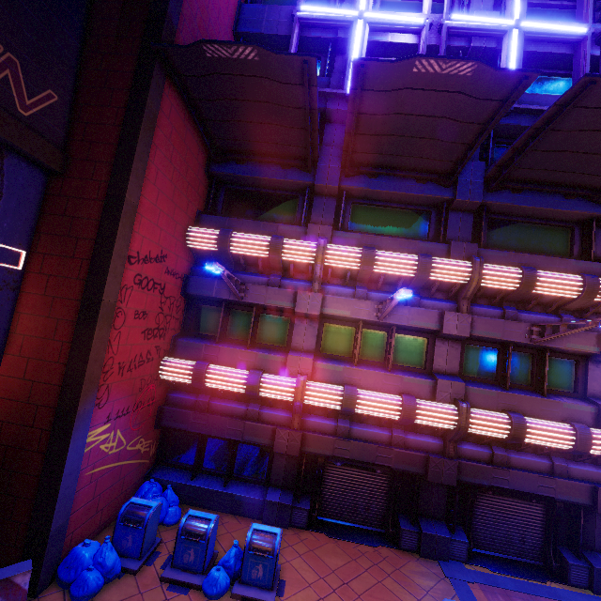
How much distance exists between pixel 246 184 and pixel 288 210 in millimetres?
1940

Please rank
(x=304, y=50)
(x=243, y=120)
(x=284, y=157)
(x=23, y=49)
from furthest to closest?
(x=304, y=50) > (x=284, y=157) > (x=243, y=120) > (x=23, y=49)

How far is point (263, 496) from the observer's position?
10.0 meters

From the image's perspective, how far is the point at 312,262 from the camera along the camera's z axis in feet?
34.1

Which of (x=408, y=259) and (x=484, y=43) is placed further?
(x=484, y=43)

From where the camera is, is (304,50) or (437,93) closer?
(437,93)

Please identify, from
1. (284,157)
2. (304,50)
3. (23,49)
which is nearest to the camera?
(23,49)

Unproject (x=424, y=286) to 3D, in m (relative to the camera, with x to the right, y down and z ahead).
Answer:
(4.40, -0.48, 10.63)

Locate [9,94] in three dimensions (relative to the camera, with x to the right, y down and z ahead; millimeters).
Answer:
(-6056, -4295, 6262)

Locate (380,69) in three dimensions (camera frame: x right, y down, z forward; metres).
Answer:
(1.88, -5.43, 7.04)

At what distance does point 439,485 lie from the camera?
9.96 metres

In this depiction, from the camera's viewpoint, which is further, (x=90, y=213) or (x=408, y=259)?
(x=408, y=259)

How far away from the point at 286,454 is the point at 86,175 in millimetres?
10218

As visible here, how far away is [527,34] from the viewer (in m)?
10.7

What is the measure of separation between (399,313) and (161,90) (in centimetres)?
955

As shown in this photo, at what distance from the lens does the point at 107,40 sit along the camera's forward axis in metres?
7.95

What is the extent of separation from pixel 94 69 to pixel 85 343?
281 inches

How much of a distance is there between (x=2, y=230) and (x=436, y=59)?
10325 millimetres

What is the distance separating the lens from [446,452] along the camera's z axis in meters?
9.71

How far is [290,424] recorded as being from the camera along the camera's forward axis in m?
10.4

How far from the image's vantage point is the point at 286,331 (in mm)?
11234

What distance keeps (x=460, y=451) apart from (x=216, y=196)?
1262 cm

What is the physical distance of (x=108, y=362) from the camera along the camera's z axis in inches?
300
